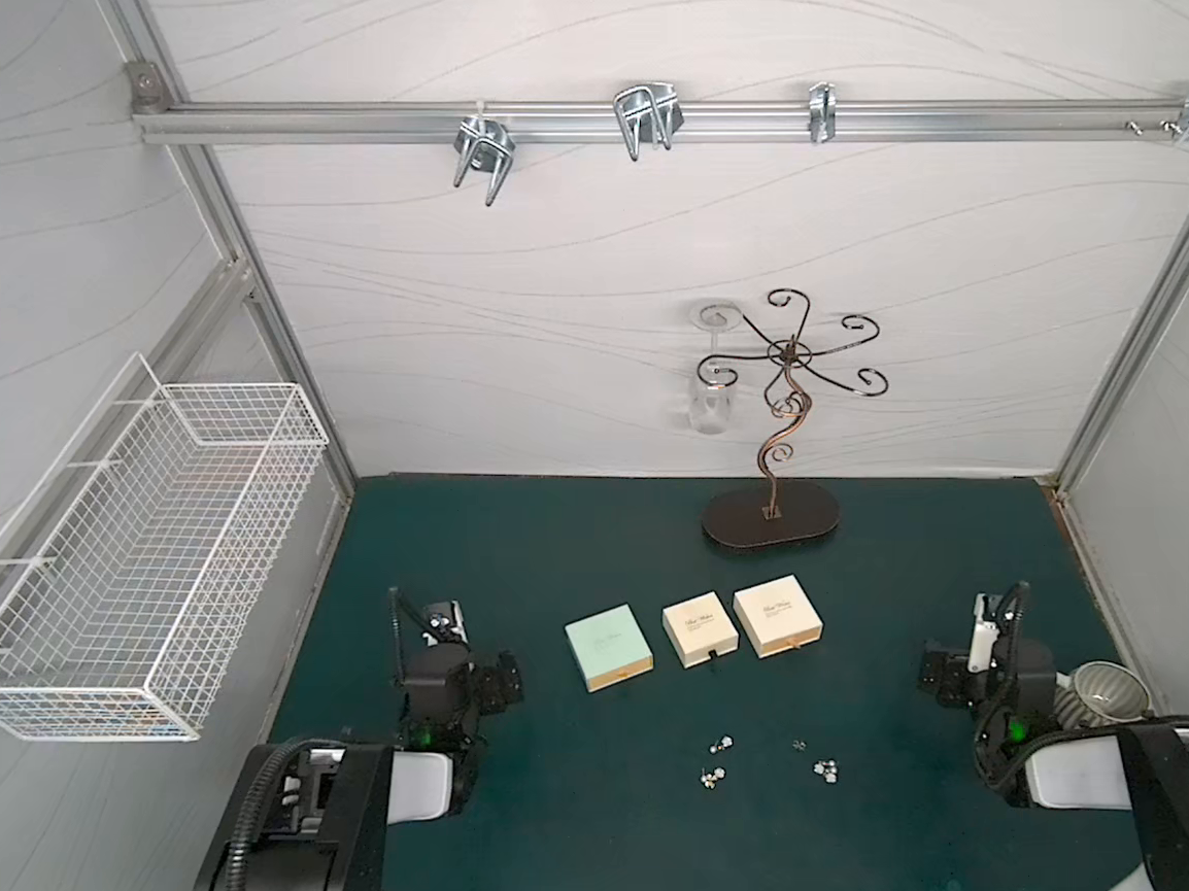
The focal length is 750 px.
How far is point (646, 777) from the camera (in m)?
0.939
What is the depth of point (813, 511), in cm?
118.1
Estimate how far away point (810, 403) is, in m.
0.978
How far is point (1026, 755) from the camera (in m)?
0.691
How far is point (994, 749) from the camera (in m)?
0.748
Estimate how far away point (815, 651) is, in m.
1.037
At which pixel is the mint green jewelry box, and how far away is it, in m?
(609, 647), 0.998 m
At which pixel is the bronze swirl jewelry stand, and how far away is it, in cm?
(792, 382), 98.8 cm
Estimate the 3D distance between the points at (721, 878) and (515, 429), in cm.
75.6
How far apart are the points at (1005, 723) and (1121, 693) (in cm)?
30.8
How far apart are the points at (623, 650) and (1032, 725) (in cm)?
49.4
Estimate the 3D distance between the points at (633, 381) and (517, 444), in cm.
22.3
